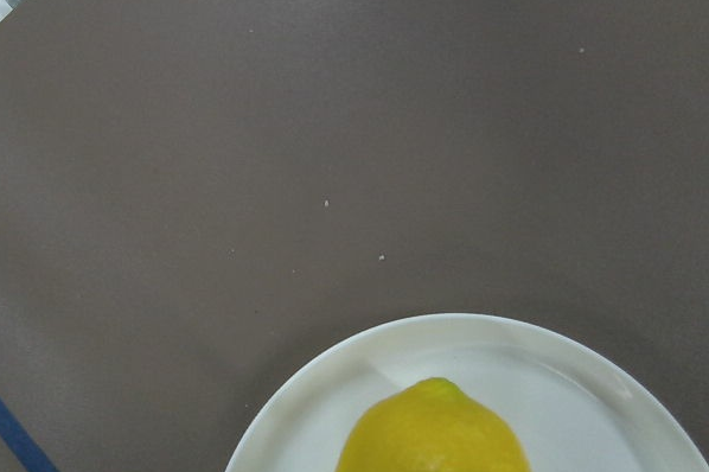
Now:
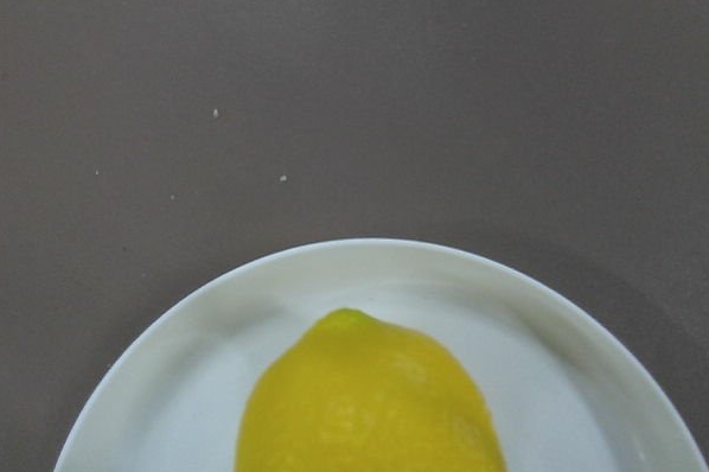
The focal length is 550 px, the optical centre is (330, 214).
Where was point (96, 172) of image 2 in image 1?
[231, 249]
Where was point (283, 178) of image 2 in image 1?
[382, 257]
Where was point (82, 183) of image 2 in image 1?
[220, 258]
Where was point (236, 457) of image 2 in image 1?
out of view
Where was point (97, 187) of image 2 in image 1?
[233, 262]
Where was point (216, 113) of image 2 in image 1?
[327, 203]
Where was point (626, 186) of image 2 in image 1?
[665, 269]
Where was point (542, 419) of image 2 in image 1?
[596, 460]
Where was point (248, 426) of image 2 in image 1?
[362, 459]
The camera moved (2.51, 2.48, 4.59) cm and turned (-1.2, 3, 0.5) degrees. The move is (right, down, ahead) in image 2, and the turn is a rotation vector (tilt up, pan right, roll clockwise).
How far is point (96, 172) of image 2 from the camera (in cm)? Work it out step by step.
Match in image 1: (231, 249)
Lens distortion: small
Corrected for the turn = (231, 249) rotated by (1.2, -3, -0.5) degrees = (201, 239)
Shift in x = 201 - 96 = 105 px
Pixels from centre = 201 - 330 = -129 px
Depth = (focal length · move right - pixels from centre · move ahead) / shift = (550 · 2.51 - (-129) · 4.59) / 105 = (1380.5 - (-592.11)) / 105 = 1972.61 / 105 = 18.8 cm
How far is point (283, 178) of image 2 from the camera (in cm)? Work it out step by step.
Match in image 1: (382, 257)
Lens distortion: small
Corrected for the turn = (382, 257) rotated by (1.2, -3, -0.5) degrees = (353, 245)
Shift in x = 353 - 283 = 70 px
Pixels from centre = 353 - 330 = 23 px
Depth = (focal length · move right - pixels from centre · move ahead) / shift = (550 · 2.51 - 23 · 4.59) / 70 = (1380.5 - 105.57) / 70 = 1274.93 / 70 = 18.2 cm
